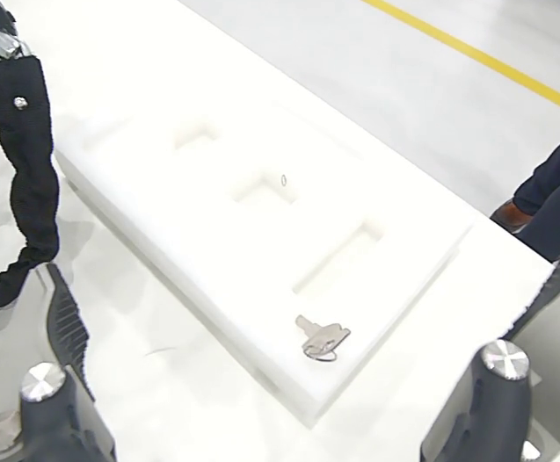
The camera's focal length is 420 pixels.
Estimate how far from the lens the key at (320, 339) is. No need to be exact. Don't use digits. Two hundred forty-one millimetres.
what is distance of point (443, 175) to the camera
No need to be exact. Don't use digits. One thousand three hundred six millimetres.
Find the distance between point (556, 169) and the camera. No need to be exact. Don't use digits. One thousand four millimetres.
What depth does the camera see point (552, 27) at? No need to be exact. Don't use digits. Two thousand three millimetres.
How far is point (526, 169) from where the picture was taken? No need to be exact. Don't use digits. One thousand three hundred fifty-five millimetres.
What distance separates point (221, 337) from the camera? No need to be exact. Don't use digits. Three hundred two millimetres.
